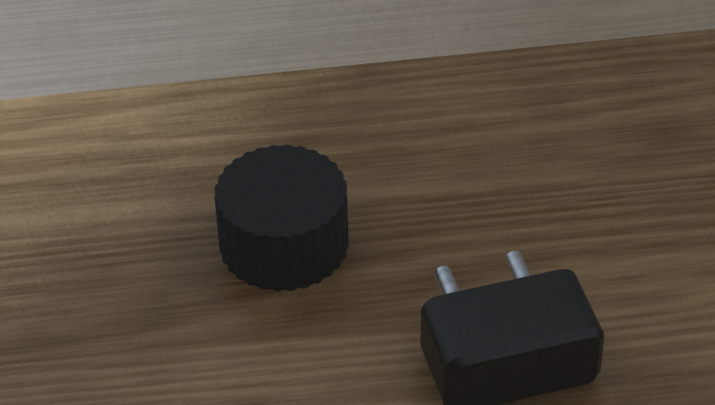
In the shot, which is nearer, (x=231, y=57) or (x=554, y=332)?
(x=554, y=332)

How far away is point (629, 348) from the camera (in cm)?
50.6

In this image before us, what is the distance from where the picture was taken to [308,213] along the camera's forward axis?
514 mm

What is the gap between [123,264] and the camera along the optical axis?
0.53m

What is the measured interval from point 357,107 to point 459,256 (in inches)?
2.56

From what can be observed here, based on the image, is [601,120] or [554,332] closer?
[554,332]

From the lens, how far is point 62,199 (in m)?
0.55

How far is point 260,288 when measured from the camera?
1.717ft

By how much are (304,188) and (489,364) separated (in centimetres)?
7.4

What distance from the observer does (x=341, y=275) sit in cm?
52.6

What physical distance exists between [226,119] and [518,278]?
114 millimetres

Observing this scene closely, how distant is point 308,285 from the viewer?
523 mm

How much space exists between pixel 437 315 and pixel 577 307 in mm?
34

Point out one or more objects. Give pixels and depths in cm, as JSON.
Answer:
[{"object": "plug", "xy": [510, 337], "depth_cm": 48.2}]

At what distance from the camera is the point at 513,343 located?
0.48 metres

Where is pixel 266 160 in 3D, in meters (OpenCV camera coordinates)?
(-0.024, -0.011, 0.529)

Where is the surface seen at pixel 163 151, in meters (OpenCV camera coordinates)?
(-0.054, -0.014, 0.561)

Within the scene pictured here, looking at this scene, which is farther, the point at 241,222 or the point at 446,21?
the point at 446,21
